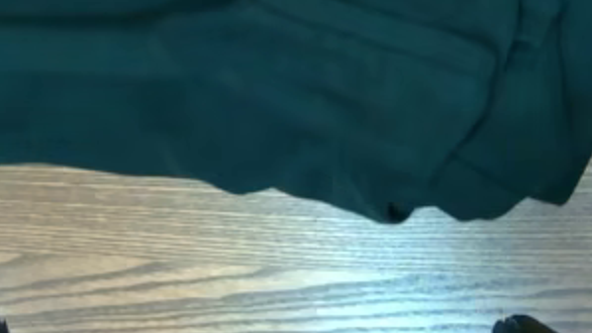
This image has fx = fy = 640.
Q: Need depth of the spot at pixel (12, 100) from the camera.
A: 40.8 centimeters or so.
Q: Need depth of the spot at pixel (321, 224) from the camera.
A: 37.1 centimeters or so.
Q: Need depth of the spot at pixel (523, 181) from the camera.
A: 30.1 centimeters or so.
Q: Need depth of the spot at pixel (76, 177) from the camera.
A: 41.9 centimeters or so.
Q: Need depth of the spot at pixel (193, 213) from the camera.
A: 39.5 centimeters or so.
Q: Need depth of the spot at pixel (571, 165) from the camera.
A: 31.0 centimeters or so.
